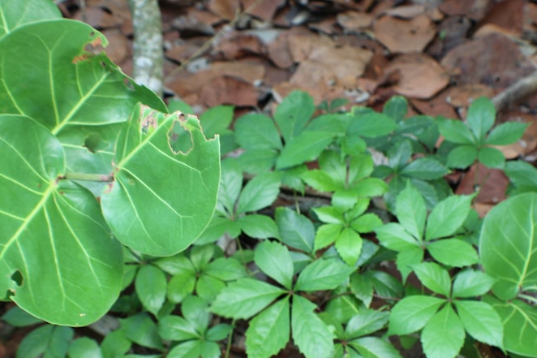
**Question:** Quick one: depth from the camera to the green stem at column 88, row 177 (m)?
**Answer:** 0.47

